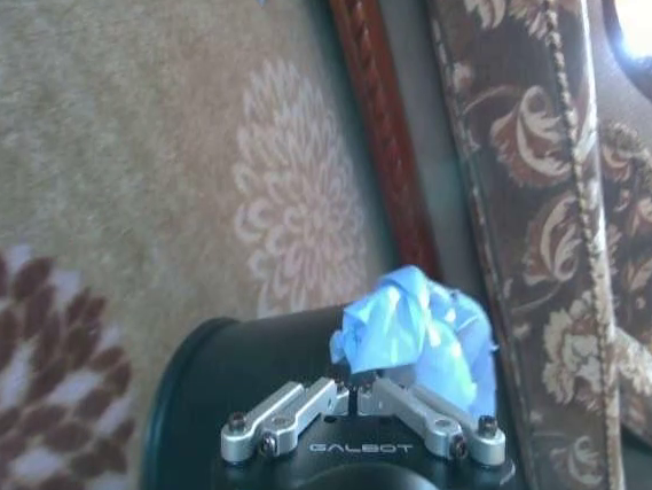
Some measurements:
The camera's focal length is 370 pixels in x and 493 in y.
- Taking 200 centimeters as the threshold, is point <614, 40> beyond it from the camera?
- No
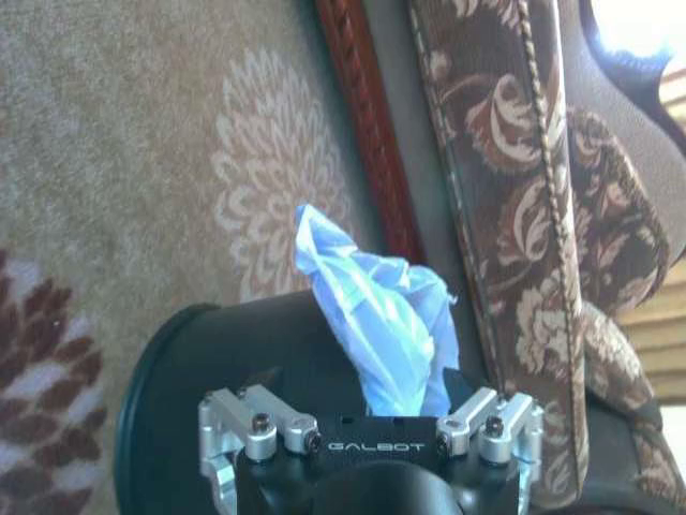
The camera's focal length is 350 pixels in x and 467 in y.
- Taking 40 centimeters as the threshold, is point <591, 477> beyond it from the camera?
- Yes
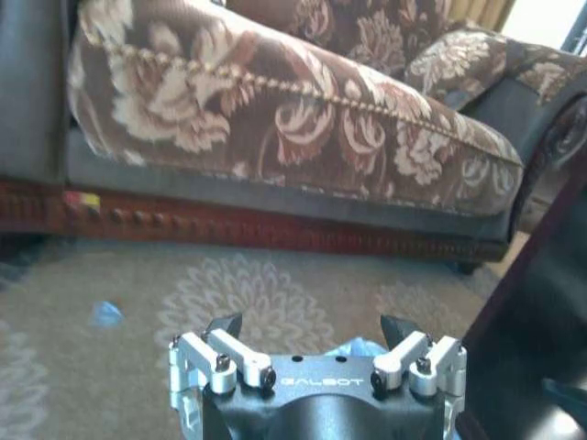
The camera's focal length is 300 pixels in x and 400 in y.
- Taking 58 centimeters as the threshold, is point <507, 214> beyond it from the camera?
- Yes
